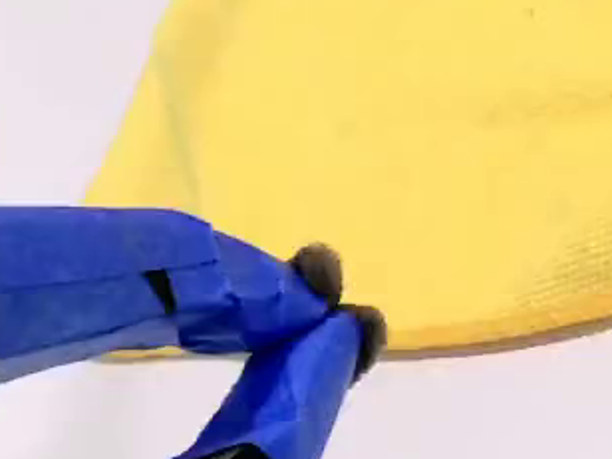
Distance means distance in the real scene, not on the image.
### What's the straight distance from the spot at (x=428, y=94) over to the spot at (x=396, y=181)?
2.7 cm

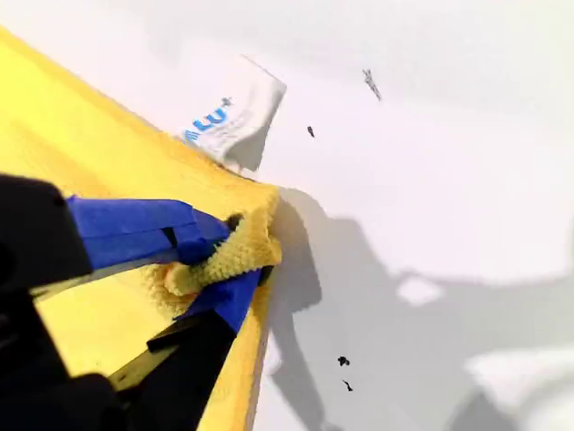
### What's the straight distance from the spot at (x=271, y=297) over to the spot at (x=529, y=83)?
9.7 cm

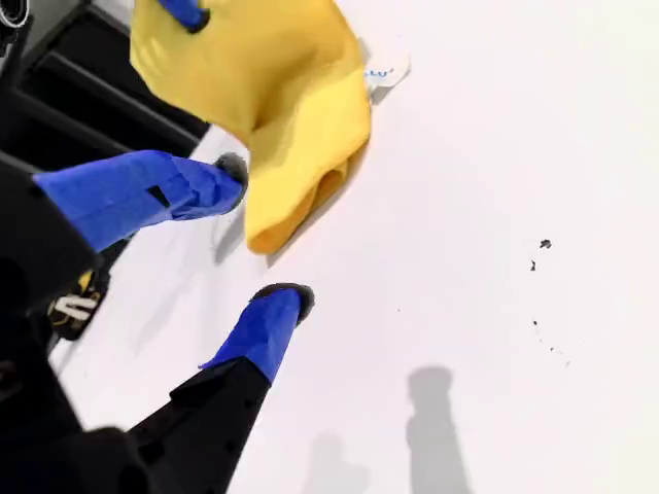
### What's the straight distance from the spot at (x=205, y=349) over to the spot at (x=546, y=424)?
23.2 cm

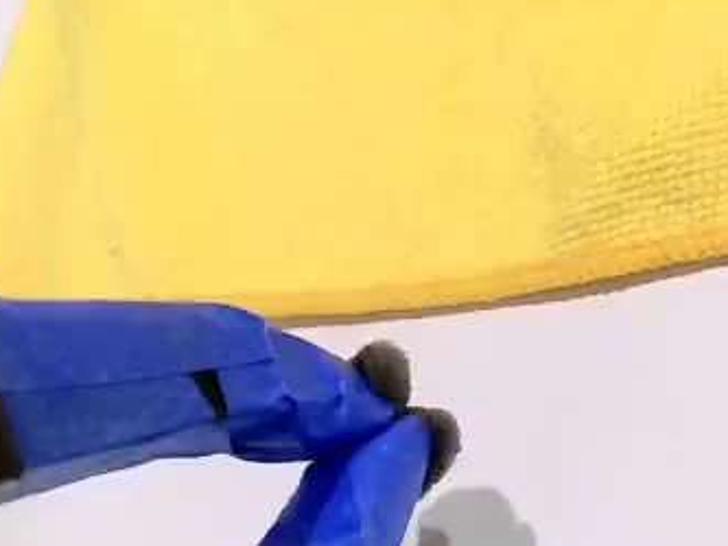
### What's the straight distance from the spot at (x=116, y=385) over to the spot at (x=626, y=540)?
7.3 cm

